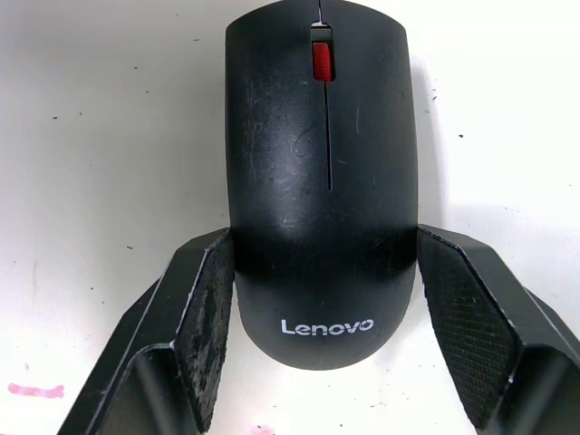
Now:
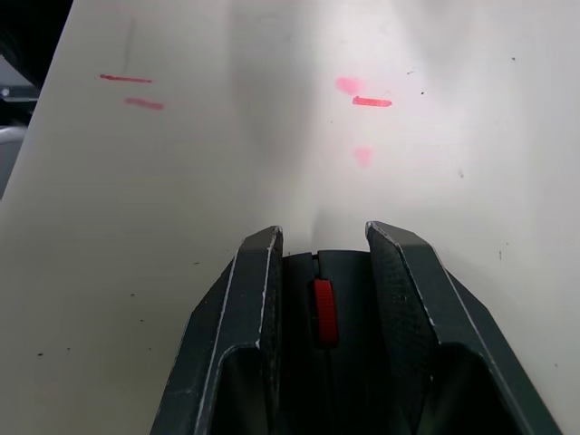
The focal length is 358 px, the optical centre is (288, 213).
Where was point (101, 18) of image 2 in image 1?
out of view
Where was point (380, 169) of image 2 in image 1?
out of view
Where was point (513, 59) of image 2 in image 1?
out of view
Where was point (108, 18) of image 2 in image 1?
out of view
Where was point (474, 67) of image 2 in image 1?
out of view
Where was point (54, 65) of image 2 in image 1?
out of view
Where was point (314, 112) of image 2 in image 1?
out of view
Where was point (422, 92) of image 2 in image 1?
out of view
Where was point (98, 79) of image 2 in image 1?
out of view
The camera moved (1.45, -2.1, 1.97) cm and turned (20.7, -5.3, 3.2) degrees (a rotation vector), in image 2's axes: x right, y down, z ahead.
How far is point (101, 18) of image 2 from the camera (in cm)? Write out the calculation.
Match in image 1: out of view, so can't triangulate
Depth ≈ 14.2 cm
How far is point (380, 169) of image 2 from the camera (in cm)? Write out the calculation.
Match in image 1: out of view, so can't triangulate
Depth ≈ 11.8 cm
